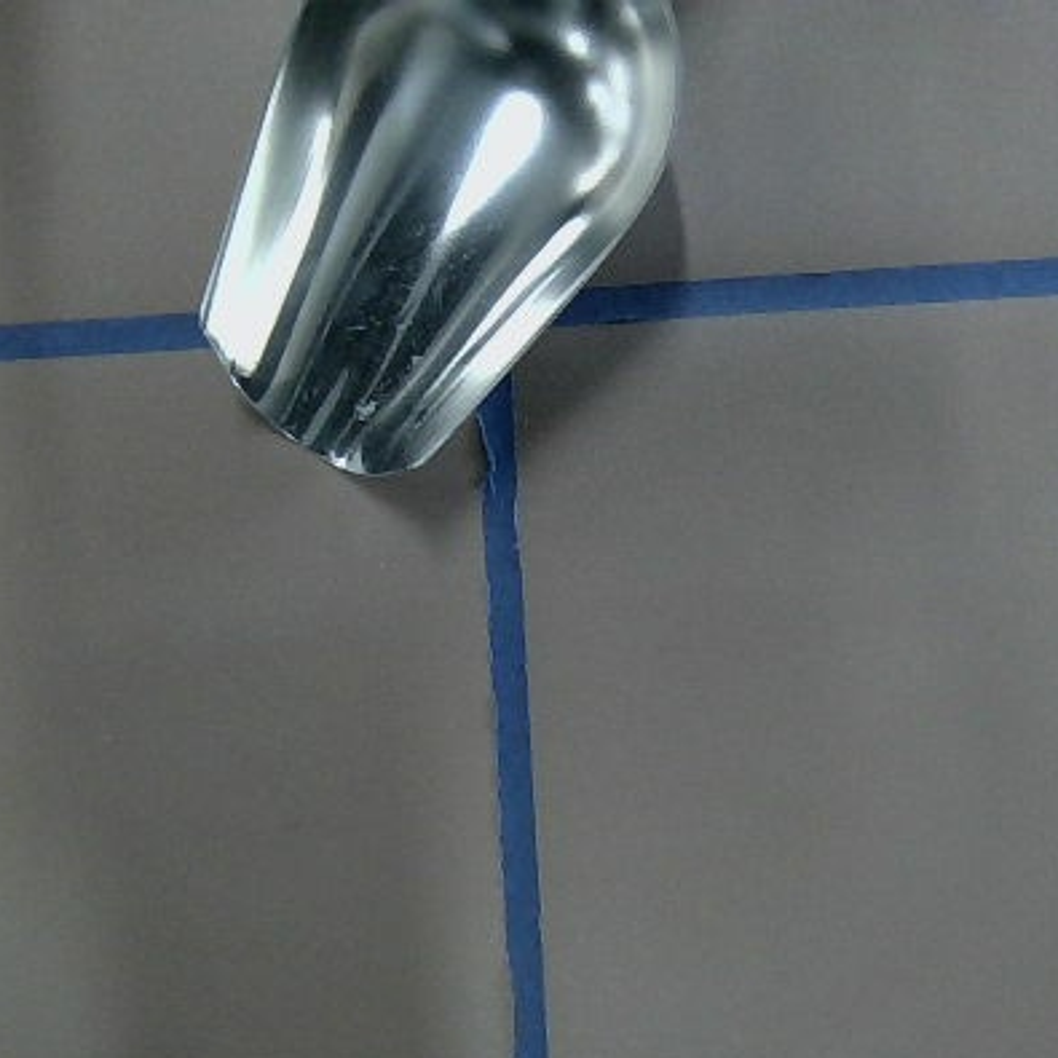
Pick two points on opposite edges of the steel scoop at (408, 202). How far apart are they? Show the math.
Actual size ≈ 9.2 cm
Opposite edges: (251, 151), (597, 264)
Apparent size = √((597 - 251)² + (264 - 151)²) = 364 px
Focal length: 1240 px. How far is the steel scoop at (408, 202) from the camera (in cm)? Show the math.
Depth = focal length · actual size / apparent size = 1240 · 9.2 / 364 = 31.3 cm
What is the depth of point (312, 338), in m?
0.329
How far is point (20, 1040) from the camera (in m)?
0.350
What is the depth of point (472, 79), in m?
0.315
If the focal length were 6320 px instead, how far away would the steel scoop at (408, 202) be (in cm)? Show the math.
Depth = focal length · actual size / apparent size = 6320 · 9.2 / 364 = 159.7 cm
